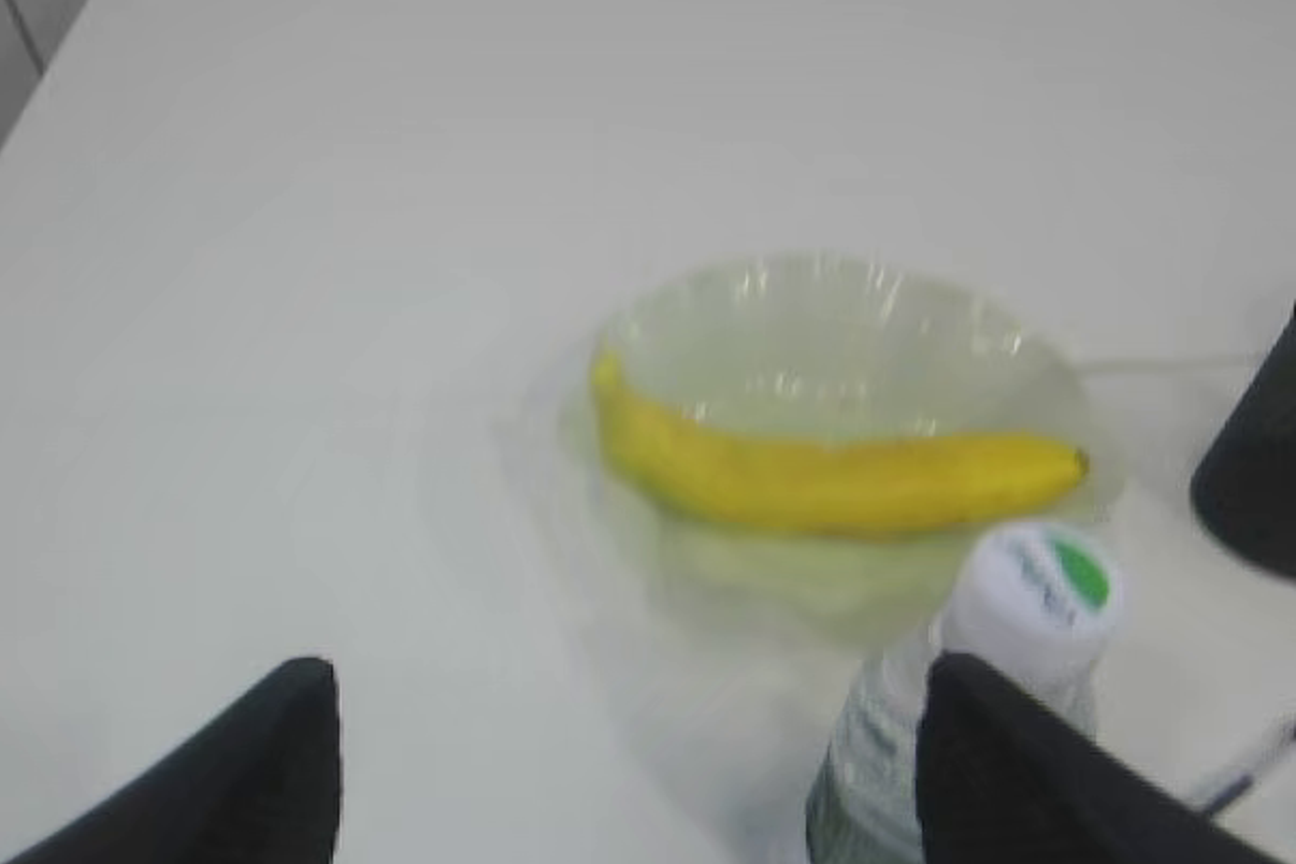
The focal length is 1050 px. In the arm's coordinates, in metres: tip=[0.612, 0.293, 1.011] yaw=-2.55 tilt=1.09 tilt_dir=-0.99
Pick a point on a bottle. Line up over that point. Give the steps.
Bottle: pixel (882, 757)
Going straight down, the gripper lands: below the image
Gap right in the image ≈ 0.070 m
Gap up in the image ≈ 0.063 m
Image right, in the arm's axes = (cos(yaw), sin(yaw)) = (cos(-2.55), sin(-2.55)) = (-0.830, -0.558)
Image up, in the arm's axes = (-sin(yaw), cos(yaw)) = (0.558, -0.830)
Move = gap right * image right + gap up * image up = 0.070 * (-0.830, -0.558) + 0.063 * (0.558, -0.830) = (-0.023, -0.091) m
New position = tip + move = (0.612, 0.293) + (-0.023, -0.091) = (0.589, 0.202) m
Distance to move = sqrt((-0.023)^2 + (-0.091)^2) = 0.094 m
Lined up before the move (within 0.02 m)? 0.094 >= 0.02, so no
